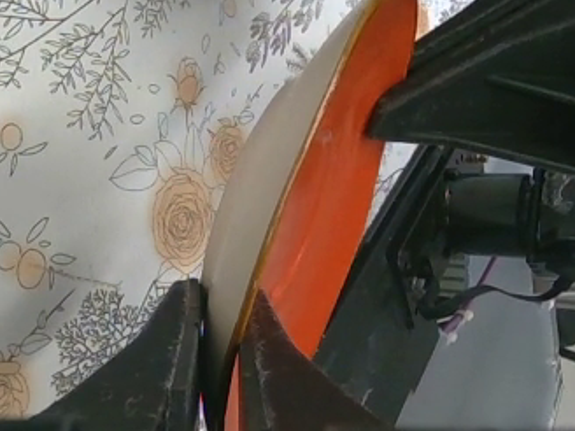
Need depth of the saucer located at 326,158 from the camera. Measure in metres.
Roughly 0.184 m.
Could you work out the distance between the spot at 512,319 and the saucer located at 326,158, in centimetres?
Roughly 63.4 cm.
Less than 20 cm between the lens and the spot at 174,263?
No.
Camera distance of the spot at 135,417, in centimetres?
Roughly 7.7 cm.
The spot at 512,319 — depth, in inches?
Roughly 30.0 in.
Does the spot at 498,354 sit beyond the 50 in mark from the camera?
No.
